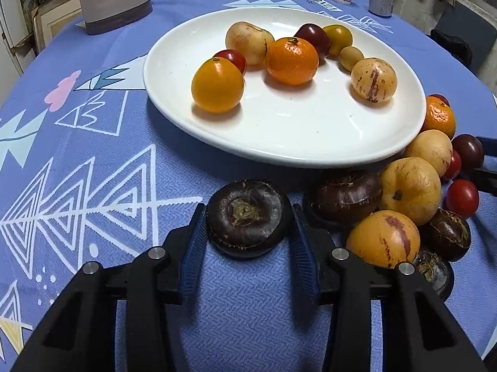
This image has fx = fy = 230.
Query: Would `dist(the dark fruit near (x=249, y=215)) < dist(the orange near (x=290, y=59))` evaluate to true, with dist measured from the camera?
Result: Yes.
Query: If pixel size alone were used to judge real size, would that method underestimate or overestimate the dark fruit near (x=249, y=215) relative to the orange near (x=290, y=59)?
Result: Overestimate.
